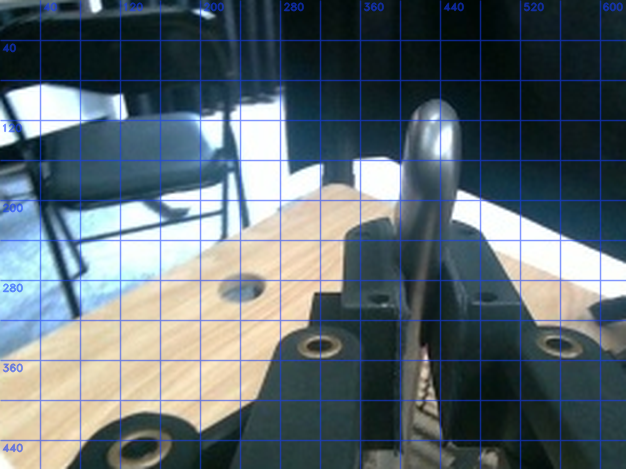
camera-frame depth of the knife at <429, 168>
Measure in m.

0.079

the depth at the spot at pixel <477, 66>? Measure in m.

1.391

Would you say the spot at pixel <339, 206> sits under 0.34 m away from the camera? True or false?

False.

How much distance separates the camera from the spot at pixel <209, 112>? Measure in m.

2.453

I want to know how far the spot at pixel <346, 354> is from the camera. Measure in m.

0.070

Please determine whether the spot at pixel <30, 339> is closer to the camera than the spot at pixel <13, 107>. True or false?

False.

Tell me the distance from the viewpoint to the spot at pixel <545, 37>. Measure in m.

1.228

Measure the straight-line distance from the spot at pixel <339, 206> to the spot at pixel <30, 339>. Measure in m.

1.008

